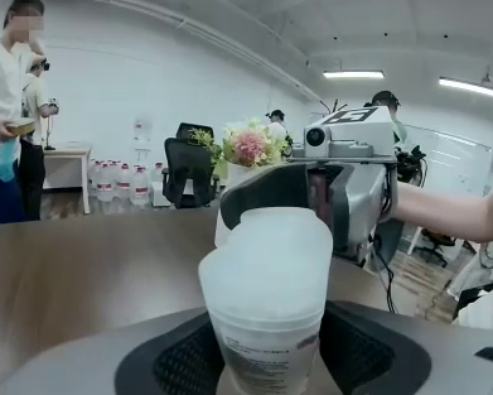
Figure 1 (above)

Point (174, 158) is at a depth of 1.66 meters.
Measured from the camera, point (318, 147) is 0.15 meters away.
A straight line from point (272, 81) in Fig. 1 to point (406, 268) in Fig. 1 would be 4.43 meters long.
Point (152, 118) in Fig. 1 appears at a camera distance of 2.72 meters.
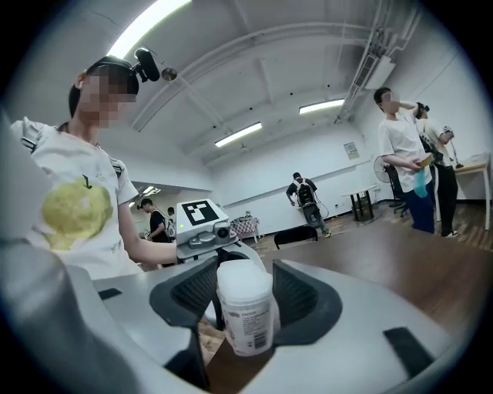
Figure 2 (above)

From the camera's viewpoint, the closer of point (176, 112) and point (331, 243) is point (331, 243).
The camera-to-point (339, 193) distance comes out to 2.94 meters.
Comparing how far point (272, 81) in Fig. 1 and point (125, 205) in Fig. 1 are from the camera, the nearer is point (125, 205) in Fig. 1.
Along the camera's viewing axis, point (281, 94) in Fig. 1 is 4.17 meters out.
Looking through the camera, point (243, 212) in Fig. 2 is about 3.94 meters away.
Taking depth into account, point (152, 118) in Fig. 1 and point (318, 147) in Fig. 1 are 3.20 meters apart.
